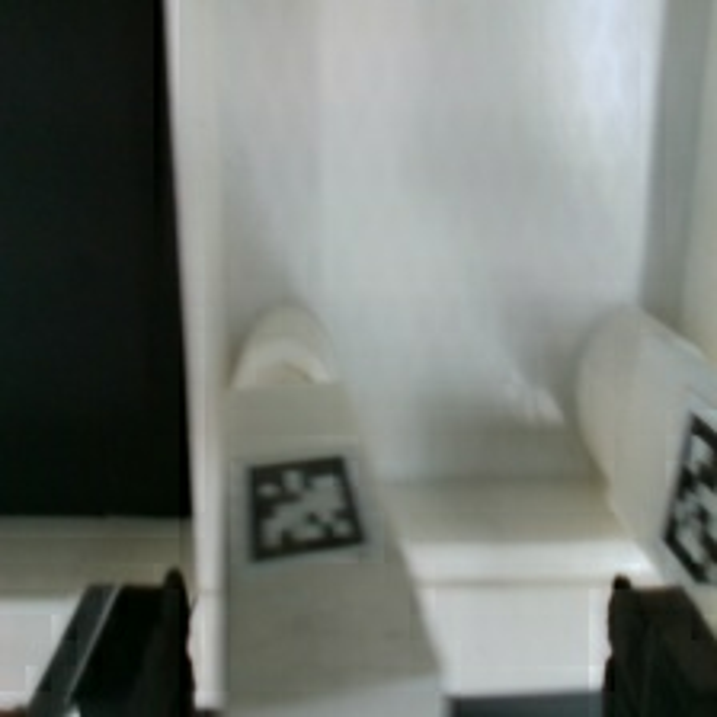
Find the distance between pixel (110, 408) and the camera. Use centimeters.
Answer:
16.4 centimeters
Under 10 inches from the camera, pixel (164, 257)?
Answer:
Yes
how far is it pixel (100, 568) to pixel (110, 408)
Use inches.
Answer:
1.1 inches
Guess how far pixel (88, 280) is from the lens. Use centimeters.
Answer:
15.7 centimeters
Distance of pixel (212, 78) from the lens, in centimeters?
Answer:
14.4 centimeters
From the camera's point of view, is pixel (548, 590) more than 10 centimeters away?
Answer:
Yes
